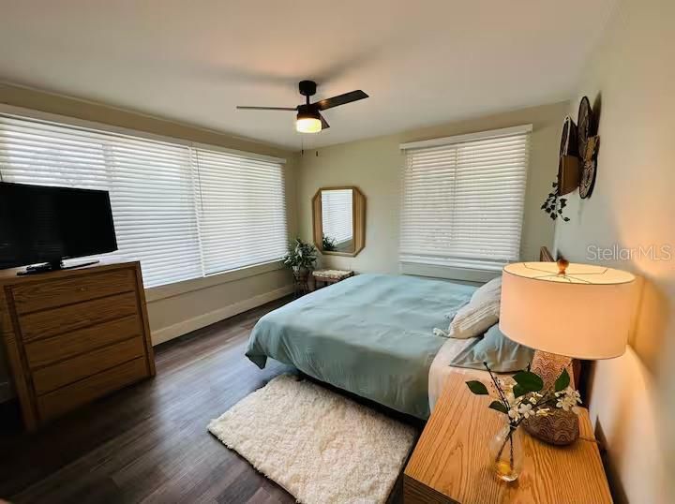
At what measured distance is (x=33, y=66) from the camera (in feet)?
6.13

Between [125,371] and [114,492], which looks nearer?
[114,492]

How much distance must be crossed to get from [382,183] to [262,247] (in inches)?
80.4

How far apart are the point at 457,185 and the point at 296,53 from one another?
7.75ft

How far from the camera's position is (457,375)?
4.50ft

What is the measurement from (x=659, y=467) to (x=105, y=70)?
3.26 metres

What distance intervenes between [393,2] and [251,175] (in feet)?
9.97

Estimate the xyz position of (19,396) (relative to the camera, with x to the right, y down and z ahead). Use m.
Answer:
(-2.04, 0.93, 1.76)

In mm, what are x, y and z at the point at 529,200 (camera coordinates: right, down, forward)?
(2079, -554, 2980)

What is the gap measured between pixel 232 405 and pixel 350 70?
8.62 feet

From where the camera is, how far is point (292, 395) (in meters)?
2.11

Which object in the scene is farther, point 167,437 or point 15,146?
point 15,146

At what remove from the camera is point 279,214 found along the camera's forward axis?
450cm

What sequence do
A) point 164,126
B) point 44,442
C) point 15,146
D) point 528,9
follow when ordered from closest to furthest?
point 528,9 < point 44,442 < point 15,146 < point 164,126

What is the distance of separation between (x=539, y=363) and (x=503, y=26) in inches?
70.5

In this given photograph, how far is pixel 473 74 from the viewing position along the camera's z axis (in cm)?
212

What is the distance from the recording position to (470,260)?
3.38 meters

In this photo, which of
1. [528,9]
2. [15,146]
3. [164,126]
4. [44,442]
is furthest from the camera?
[164,126]

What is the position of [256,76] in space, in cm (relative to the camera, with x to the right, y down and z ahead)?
(-61, -132, 206)

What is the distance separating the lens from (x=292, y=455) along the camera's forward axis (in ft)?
5.25

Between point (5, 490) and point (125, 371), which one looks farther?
point (125, 371)

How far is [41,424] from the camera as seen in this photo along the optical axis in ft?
6.11

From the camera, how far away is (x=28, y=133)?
2.21 m
